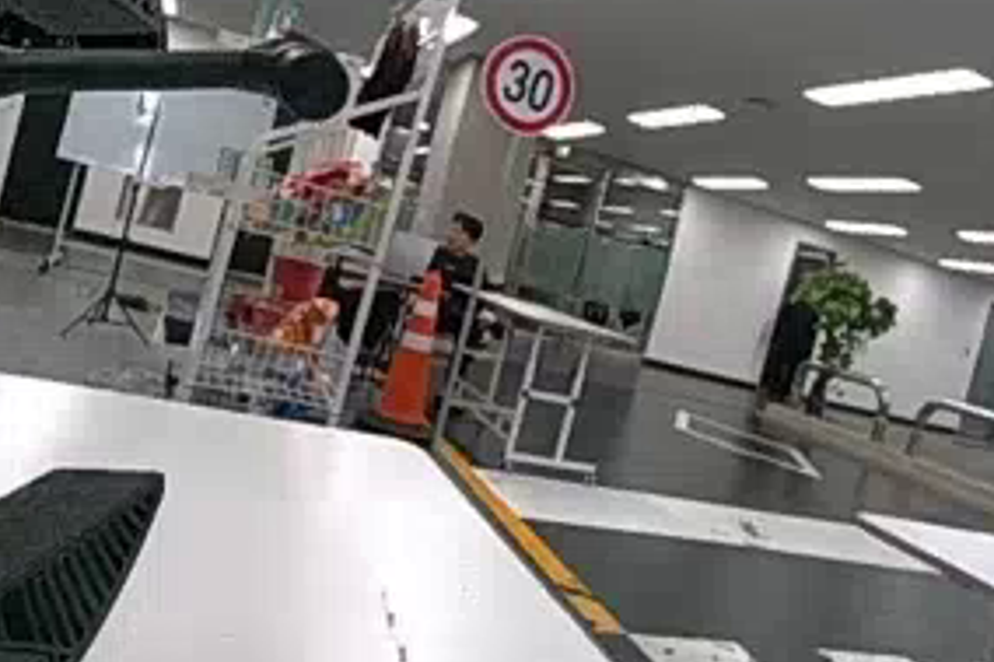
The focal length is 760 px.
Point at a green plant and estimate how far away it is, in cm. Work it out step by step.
Pixel: (855, 316)
Opposite edges: (807, 277), (866, 342)
Size in the image = √((866 - 807)² + (342 - 277)²) = 88 px
Actual size ≈ 74.0 cm
Distance = focal length · actual size / size in the image = 760 · 74.0 / 88 = 639.1 cm
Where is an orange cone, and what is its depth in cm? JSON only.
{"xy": [397, 415], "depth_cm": 353.1}
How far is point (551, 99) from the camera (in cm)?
339.9
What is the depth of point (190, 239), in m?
6.283
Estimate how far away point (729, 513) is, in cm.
364.3
